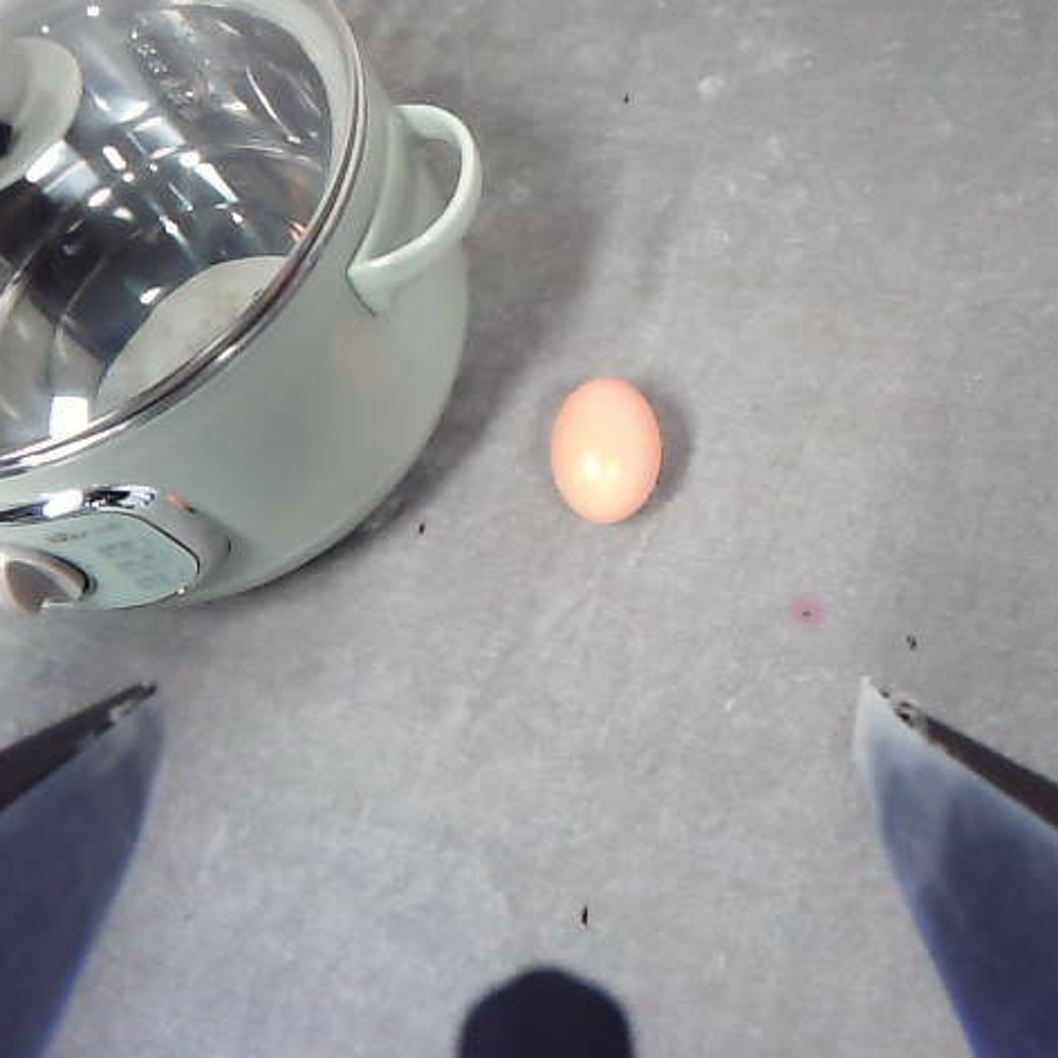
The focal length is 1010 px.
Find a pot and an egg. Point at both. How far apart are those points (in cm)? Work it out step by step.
Pot: pixel (272, 406), depth ≈ 32.4 cm
Egg: pixel (608, 451), depth ≈ 37.3 cm
Gap across the image ≈ 11.2 cm
Depth gap = 37.3 - 32.4 = 4.9 cm
Straight-line distance = √(gap across the image² + depth gap²) = √(11.2² + 4.9²) = 12.2 cm
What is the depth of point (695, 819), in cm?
34.7
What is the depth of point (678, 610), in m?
0.38
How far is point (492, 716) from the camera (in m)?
0.38
